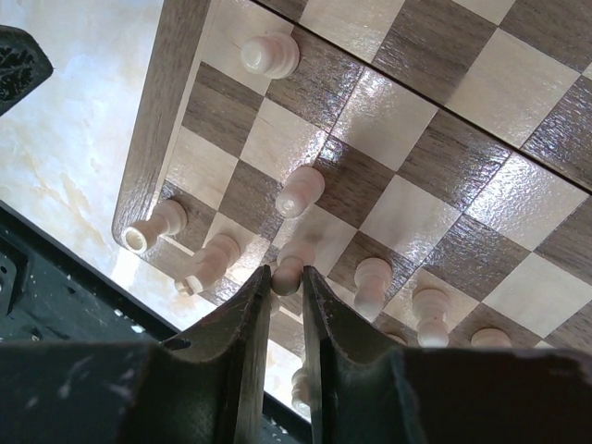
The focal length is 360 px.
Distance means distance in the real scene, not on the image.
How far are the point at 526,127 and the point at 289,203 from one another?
0.286 ft

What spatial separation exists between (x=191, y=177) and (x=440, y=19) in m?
0.121

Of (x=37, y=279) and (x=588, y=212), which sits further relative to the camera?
(x=37, y=279)

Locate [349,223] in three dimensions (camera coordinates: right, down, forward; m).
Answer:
(0.023, -0.001, 0.158)

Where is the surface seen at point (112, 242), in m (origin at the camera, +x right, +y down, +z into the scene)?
(-0.122, 0.012, 0.240)

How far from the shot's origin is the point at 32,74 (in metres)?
0.085

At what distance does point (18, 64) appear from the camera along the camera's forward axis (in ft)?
0.264

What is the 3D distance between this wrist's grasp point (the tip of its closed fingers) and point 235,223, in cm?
4.2

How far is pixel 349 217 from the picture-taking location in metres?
0.157

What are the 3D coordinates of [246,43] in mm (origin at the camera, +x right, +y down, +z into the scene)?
(-16, -58, 115)

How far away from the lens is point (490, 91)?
12.4 centimetres

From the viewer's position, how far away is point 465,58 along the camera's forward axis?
12.2 cm

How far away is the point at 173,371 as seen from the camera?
1.35 inches

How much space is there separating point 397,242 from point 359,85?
0.217 ft

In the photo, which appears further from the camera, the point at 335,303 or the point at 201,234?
the point at 201,234

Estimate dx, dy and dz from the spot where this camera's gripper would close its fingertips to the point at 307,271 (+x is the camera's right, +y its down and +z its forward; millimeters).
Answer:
(8, -3, -16)

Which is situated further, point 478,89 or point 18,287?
point 18,287

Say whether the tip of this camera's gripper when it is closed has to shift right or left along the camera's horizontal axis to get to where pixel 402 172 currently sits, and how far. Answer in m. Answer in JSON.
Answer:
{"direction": "right", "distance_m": 0.046}

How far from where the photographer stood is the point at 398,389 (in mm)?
31

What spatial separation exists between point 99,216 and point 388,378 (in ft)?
0.799

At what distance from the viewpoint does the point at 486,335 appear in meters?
0.158

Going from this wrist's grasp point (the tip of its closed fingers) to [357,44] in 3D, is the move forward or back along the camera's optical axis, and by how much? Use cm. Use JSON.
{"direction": "back", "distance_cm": 1.9}

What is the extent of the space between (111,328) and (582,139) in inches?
11.85

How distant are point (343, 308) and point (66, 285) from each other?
254mm

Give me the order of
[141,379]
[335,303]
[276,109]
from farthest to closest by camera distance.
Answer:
[276,109] → [335,303] → [141,379]

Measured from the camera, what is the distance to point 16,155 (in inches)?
9.20

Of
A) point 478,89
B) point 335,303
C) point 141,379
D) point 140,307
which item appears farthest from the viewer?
point 140,307
